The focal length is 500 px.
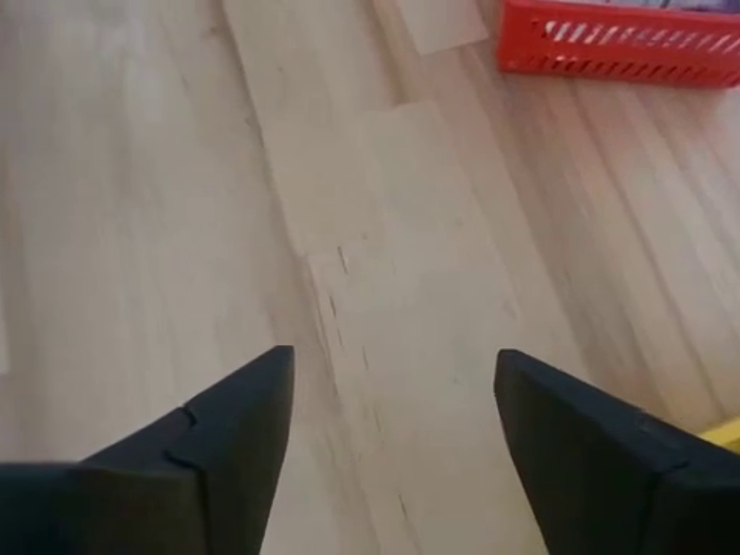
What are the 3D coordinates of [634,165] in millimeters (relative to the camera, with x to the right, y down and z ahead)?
(133, -56, 253)

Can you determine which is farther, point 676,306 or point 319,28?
point 319,28

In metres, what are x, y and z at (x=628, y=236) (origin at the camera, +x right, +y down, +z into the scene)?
(0.124, -0.020, 0.243)

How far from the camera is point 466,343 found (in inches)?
8.94

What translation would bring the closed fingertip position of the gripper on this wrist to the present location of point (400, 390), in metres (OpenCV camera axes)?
(0.005, 0.031, 0.111)

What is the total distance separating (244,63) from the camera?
0.868ft

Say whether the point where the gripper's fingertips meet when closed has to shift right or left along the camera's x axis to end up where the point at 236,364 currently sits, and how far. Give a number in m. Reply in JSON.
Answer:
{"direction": "left", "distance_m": 0.068}

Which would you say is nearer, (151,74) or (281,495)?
(281,495)

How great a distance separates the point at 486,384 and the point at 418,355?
32 mm

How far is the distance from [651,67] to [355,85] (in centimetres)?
14.7

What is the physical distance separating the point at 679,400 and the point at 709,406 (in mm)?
14

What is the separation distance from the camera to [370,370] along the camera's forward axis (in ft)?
0.731

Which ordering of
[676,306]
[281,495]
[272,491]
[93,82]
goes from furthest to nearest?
[93,82], [676,306], [281,495], [272,491]

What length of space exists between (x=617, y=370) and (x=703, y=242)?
79 mm

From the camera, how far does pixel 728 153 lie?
0.257 metres

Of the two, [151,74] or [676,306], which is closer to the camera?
[676,306]

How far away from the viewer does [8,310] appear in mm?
226

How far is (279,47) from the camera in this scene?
268 millimetres

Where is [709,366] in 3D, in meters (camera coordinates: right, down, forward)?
(0.153, 0.040, 0.227)

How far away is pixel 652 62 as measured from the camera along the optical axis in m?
0.242

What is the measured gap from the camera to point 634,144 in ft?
0.842

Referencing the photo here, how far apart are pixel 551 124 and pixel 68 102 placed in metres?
0.251

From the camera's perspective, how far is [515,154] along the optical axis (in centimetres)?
25.4

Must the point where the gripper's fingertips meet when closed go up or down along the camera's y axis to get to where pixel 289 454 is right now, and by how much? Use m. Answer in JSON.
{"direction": "down", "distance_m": 0.056}

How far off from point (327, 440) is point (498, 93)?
0.193 metres

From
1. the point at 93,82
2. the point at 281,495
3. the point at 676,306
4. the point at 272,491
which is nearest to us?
the point at 272,491

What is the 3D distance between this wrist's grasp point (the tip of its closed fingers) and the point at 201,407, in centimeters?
4.9
